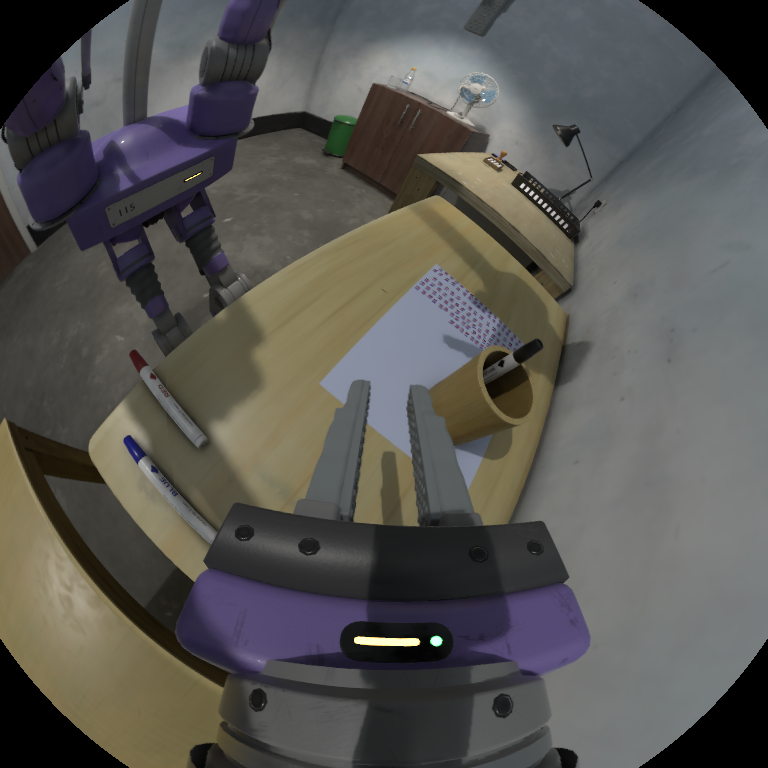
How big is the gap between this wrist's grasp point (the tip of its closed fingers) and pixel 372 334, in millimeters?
178

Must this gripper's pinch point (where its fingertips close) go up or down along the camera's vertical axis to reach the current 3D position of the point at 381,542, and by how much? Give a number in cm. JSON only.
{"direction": "down", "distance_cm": 2.8}

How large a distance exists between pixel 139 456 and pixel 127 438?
23mm

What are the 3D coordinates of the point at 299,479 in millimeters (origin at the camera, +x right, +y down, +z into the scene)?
(-80, 90, 243)

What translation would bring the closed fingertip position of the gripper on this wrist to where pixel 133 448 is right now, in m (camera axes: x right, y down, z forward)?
(-0.233, 0.053, 0.009)

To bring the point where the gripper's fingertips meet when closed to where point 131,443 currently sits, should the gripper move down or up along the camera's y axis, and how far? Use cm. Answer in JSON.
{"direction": "down", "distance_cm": 4.9}

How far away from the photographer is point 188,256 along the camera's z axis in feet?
3.413

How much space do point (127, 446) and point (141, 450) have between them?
0.016 metres

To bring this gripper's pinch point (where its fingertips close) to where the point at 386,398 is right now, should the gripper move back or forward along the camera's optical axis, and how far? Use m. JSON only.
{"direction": "forward", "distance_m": 0.140}

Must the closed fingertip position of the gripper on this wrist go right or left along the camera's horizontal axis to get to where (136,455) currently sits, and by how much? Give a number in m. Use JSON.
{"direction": "left", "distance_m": 0.229}

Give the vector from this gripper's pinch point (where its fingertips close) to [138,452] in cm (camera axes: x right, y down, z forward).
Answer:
(-22.8, 5.6, 1.0)

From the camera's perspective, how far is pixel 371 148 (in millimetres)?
1497

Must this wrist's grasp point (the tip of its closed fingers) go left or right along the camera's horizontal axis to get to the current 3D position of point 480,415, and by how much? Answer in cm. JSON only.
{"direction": "right", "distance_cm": 8.3}

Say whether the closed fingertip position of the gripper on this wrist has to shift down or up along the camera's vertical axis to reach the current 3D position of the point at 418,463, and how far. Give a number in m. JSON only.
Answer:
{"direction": "down", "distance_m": 0.024}

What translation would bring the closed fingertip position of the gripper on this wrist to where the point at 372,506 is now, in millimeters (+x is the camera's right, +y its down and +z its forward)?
(-14, 115, 90)

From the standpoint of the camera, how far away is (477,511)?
297 mm

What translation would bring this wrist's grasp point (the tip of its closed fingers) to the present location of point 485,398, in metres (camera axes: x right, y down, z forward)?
(0.083, 0.006, 0.056)

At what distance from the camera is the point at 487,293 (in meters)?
0.459

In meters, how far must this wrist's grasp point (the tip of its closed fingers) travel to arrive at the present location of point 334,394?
0.131
